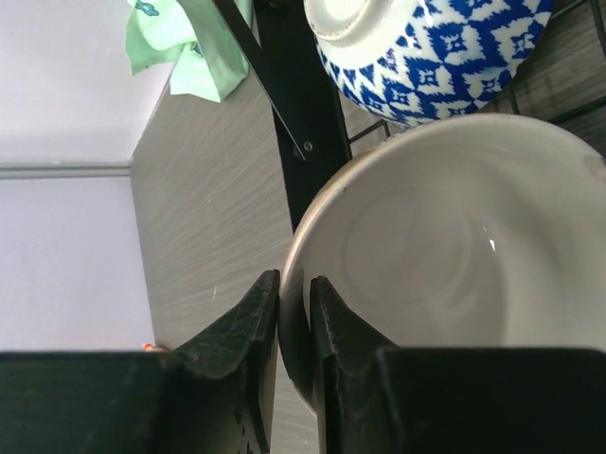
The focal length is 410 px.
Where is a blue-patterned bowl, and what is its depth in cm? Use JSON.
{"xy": [423, 57], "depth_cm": 15.4}
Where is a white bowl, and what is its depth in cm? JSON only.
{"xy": [468, 234], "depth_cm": 16.8}
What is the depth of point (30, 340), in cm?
84.3
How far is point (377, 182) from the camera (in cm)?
15.0
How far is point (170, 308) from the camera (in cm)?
75.0
